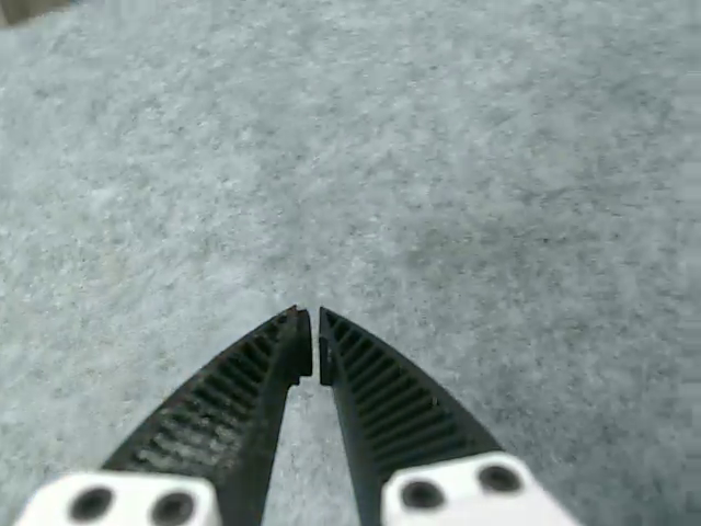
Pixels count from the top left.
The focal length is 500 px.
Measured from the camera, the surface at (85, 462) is 0.192 m away.
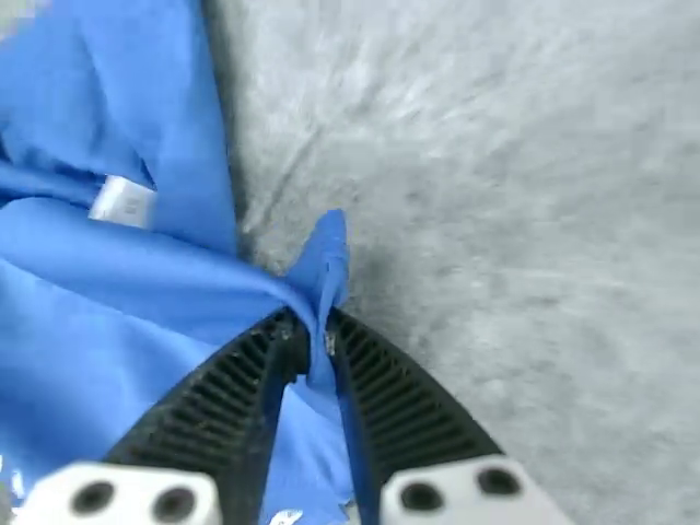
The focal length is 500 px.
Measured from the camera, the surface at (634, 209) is 0.166 m away.
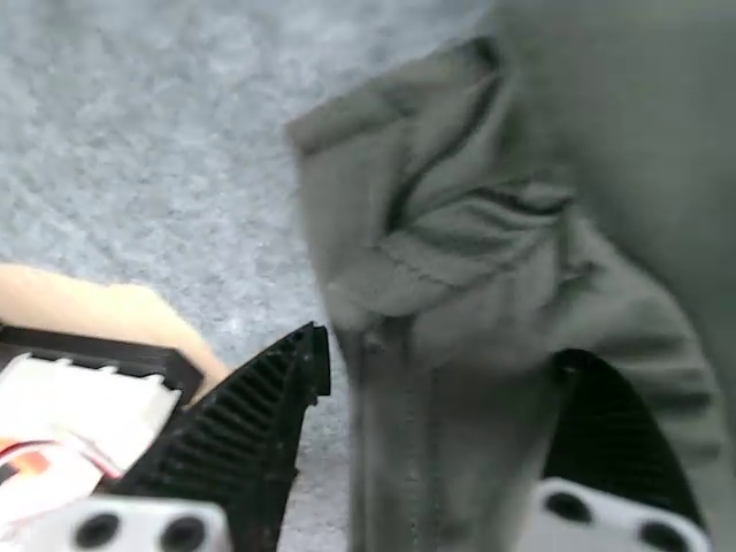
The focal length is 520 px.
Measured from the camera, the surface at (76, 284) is 0.133 m away.
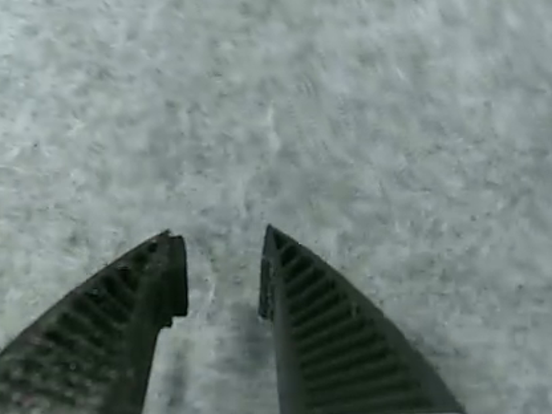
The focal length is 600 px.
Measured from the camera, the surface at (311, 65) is 0.151 m away.
